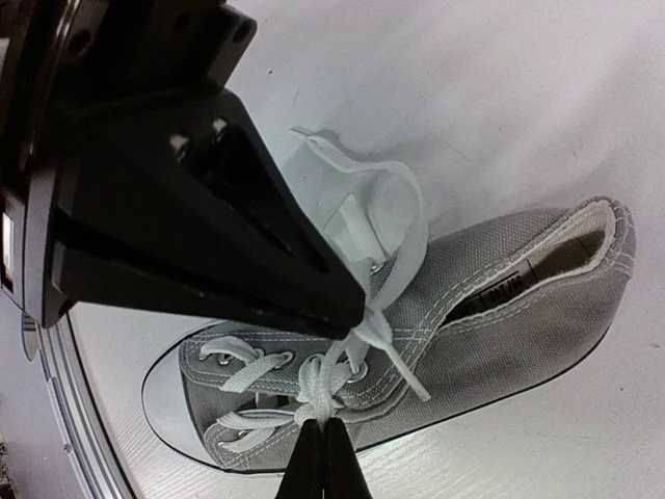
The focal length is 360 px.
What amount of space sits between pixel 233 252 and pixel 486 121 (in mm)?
148

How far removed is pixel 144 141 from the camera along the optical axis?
0.062m

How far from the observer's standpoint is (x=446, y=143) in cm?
16.9

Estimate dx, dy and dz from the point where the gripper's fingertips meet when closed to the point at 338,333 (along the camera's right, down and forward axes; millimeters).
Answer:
(1, -28, 5)

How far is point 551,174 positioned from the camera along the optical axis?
0.467 feet

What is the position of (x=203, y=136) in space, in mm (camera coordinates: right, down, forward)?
(-31, -29, 85)

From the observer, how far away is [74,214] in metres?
0.059

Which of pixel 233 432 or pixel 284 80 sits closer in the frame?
pixel 233 432

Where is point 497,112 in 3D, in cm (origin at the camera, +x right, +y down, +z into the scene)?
(8.7, -7.0, 15.8)

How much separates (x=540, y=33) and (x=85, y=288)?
0.768 feet

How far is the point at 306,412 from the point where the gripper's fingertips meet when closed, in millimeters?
26

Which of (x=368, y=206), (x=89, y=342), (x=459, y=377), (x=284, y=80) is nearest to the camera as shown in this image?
(x=459, y=377)

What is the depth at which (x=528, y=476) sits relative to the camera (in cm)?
12.3

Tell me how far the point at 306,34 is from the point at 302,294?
21.8cm

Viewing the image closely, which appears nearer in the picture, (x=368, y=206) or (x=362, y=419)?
(x=362, y=419)

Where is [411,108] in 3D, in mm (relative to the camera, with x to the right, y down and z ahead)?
(47, -77, 181)

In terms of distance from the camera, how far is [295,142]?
212 millimetres

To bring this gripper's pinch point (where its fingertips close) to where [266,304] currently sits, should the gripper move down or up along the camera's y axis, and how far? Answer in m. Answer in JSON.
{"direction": "up", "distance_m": 0.038}

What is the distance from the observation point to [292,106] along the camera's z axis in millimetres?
219

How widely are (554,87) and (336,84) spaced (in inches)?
5.05

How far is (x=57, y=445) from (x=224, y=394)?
0.360 metres

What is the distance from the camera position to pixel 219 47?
0.281 ft

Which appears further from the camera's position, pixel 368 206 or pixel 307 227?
pixel 368 206

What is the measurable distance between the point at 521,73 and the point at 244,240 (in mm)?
170

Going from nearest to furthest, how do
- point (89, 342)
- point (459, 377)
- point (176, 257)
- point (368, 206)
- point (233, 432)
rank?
point (176, 257), point (459, 377), point (233, 432), point (368, 206), point (89, 342)

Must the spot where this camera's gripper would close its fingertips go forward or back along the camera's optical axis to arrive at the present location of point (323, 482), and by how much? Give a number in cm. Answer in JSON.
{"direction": "back", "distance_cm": 2.3}

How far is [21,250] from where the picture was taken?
6.8 cm
